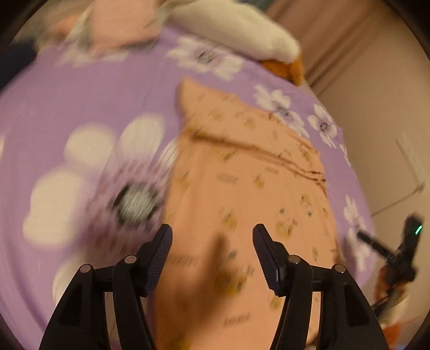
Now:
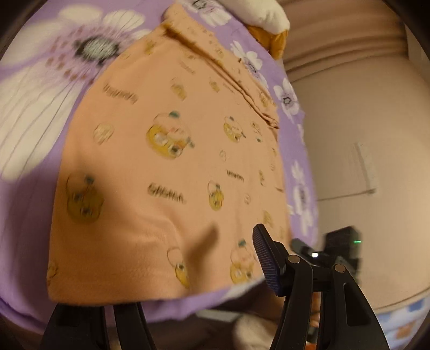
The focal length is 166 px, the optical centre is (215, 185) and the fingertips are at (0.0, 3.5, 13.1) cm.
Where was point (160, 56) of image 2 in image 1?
[199, 184]
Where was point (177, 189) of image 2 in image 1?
[244, 311]
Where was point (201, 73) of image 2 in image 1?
[242, 175]
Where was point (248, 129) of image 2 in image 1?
[299, 209]
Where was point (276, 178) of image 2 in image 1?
[329, 240]
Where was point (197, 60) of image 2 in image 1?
[234, 156]
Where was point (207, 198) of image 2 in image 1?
[268, 306]
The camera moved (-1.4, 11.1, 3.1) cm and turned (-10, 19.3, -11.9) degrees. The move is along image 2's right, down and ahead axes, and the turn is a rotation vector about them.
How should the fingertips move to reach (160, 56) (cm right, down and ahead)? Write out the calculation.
Same point in image 1: (199, 184)
Lens distortion: too large to triangulate
Estimated depth ≈ 15.4 cm
Right of the camera ≈ -7.0 cm
Down from the camera ≈ -16.2 cm
Offset = (right, down, depth) - fingertips = (-7.0, -16.2, 15.4) - (0.0, 3.5, 13.1) = (-7.0, -19.7, 2.3) cm
Between the fingers? no
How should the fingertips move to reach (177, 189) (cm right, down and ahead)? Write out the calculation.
Same point in image 1: (244, 311)
Lens distortion: too large to triangulate
Estimated depth ≈ 13.8 cm
Right of the camera = (x - centre x) × depth / focal length = (177 - 215) × 13.8 / 166 = -3.2 cm
Down from the camera = (y - centre y) × depth / focal length = (189 - 185) × 13.8 / 166 = 0.3 cm
Offset = (right, down, depth) - fingertips = (-3.2, 0.3, 13.8) - (0.0, 3.5, 13.1) = (-3.2, -3.2, 0.7) cm
Between the fingers? no
